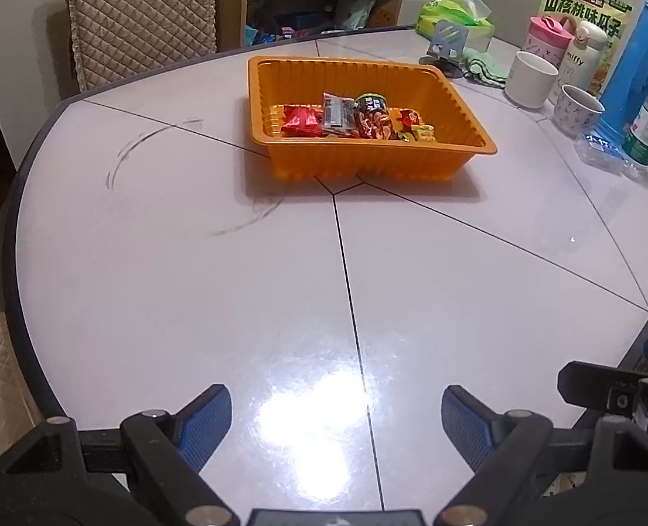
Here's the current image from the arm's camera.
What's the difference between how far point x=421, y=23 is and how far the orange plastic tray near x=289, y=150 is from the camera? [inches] 15.7
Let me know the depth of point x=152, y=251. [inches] 15.8
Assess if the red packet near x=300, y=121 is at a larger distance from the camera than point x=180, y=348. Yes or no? yes
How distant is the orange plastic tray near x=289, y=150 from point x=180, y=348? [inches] 9.0
